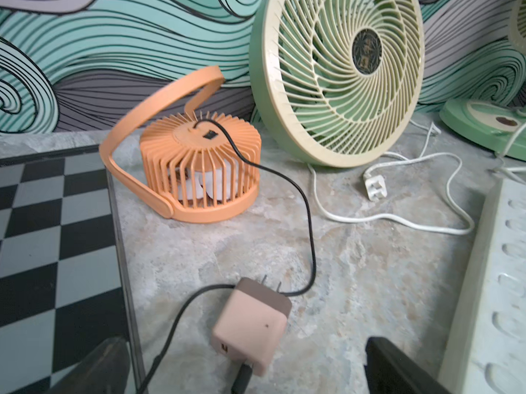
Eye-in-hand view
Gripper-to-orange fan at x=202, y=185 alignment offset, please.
Correction is 40 mm left and 4 mm up.
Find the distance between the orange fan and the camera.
Estimated at 223 mm.
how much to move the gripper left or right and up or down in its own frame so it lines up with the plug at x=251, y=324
The gripper should go 3 mm right and 42 mm down.
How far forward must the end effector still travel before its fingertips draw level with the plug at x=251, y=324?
Around 44 mm to go.
